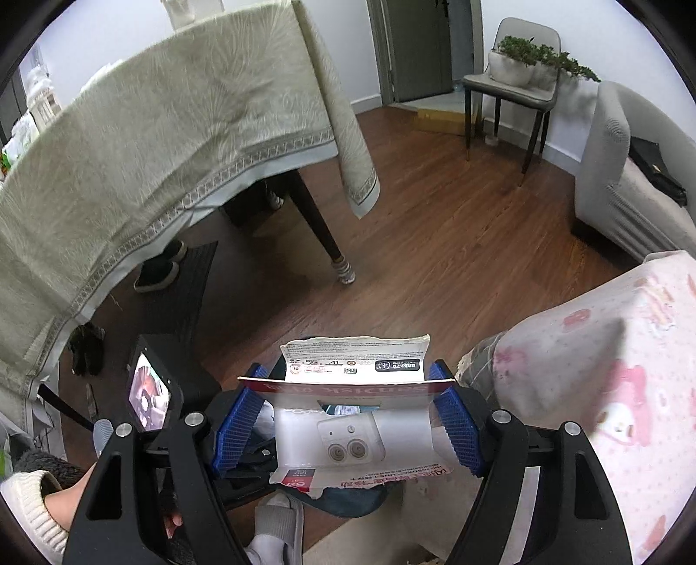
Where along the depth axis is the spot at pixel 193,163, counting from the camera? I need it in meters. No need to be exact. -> 0.29 m.
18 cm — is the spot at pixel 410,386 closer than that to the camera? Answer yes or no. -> yes
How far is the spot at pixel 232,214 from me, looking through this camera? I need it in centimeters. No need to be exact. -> Somewhere near 100 cm.
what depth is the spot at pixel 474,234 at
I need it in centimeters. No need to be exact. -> Around 83 cm.
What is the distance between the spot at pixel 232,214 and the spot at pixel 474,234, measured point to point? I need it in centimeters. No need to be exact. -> It's about 93 cm.
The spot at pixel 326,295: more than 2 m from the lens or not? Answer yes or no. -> no
